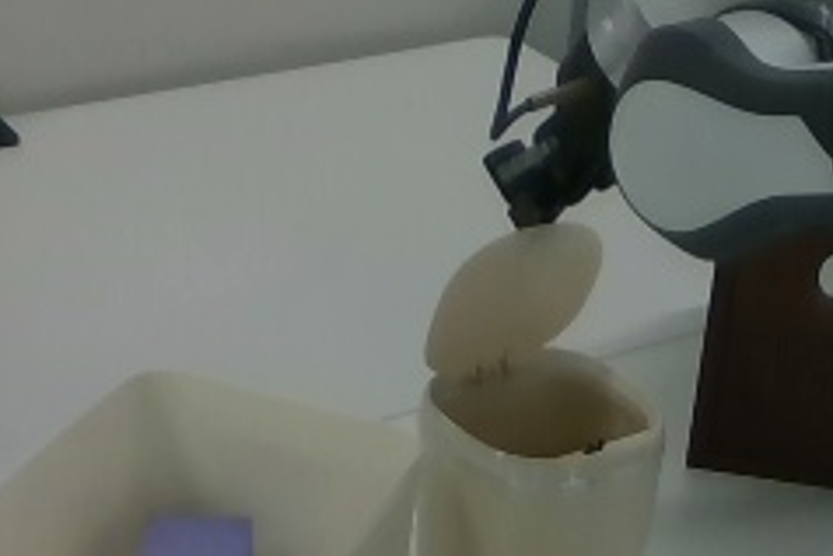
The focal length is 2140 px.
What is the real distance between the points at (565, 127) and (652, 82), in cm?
20.7
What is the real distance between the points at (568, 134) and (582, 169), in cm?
3.5
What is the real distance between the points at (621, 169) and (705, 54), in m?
0.06
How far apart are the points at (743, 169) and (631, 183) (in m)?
0.06
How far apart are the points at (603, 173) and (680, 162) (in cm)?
27.2
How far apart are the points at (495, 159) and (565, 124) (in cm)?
4.4
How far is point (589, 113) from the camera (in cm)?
107.1
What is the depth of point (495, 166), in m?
1.11
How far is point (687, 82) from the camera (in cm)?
87.6
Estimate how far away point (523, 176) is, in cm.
112.6
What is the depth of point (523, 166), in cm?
110.9
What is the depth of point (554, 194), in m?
1.16
